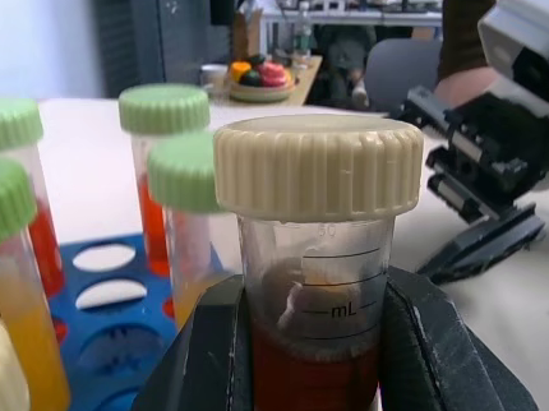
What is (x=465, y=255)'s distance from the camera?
276mm

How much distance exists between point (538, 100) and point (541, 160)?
1.21 inches

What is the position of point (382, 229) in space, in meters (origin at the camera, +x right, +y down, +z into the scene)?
(0.016, 0.004, 0.077)

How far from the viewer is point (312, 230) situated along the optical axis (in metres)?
0.074

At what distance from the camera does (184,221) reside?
0.152m

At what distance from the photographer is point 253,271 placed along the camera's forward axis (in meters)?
0.081

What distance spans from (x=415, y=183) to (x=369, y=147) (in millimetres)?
11

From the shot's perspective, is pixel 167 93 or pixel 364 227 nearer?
pixel 364 227

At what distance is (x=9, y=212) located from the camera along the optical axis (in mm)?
130

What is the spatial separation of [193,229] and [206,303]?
7.4 centimetres

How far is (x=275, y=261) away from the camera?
7.8 cm

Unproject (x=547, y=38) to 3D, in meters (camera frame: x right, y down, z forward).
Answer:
(0.118, -0.072, 0.222)

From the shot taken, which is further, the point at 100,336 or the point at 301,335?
the point at 100,336

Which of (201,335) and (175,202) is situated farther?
(175,202)

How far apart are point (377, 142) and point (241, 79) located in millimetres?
1192

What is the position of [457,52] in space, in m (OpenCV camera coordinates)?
(0.207, -0.172, 0.582)

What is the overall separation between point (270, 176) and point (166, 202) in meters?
0.083

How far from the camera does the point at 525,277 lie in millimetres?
303

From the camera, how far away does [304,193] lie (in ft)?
0.234

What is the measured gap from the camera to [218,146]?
0.079 m

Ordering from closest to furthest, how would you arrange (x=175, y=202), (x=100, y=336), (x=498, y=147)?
(x=175, y=202), (x=100, y=336), (x=498, y=147)

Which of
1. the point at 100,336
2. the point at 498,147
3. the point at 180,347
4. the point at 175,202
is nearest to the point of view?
the point at 180,347
